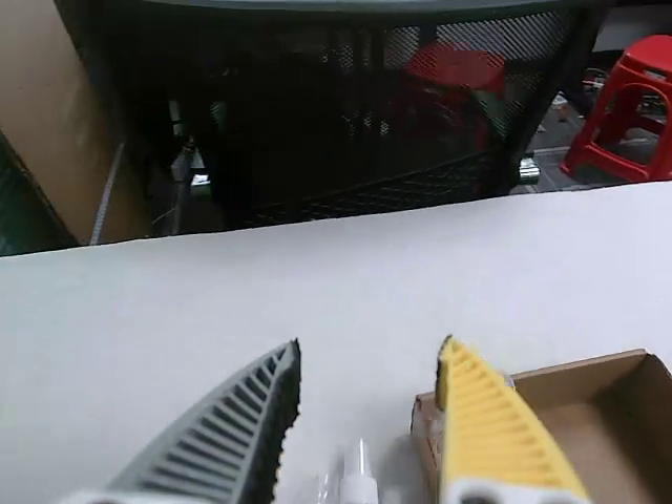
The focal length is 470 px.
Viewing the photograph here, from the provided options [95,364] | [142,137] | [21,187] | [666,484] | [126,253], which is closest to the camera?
[666,484]

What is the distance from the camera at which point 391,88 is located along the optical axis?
529 mm

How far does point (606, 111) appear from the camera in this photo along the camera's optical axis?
1.436 metres

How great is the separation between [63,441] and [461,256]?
0.333 metres

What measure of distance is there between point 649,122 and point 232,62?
151.2 cm

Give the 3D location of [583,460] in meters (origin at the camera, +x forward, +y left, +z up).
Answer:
(0.297, -0.154, -0.131)

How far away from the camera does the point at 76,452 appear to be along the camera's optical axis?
0.311 m

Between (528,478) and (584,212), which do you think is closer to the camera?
(528,478)

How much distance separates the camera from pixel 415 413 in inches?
11.45

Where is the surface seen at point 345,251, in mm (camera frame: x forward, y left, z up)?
(425, -7, 1)

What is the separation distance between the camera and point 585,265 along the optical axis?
409 millimetres

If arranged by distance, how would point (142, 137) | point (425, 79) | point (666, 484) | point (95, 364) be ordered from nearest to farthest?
point (666, 484)
point (95, 364)
point (425, 79)
point (142, 137)

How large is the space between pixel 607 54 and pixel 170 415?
2131mm

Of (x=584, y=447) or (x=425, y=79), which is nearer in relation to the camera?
(x=584, y=447)

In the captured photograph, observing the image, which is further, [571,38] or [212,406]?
[571,38]

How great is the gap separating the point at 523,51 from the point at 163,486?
0.543m

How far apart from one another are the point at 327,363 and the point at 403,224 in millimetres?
161

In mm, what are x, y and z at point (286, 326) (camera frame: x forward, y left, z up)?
(373, 41, -58)

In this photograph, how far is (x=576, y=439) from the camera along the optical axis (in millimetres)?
306

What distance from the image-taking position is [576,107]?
72.97 inches

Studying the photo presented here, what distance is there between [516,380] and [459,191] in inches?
18.38

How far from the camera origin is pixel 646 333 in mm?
363

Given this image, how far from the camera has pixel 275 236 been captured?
0.439m
